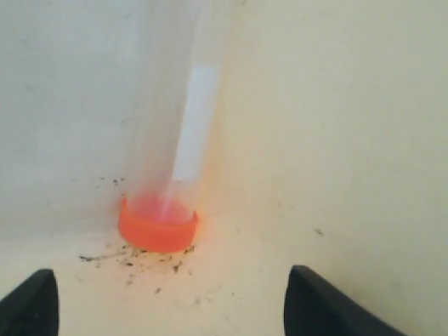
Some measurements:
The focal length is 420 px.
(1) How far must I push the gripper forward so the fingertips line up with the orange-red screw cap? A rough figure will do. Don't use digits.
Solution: eight centimetres
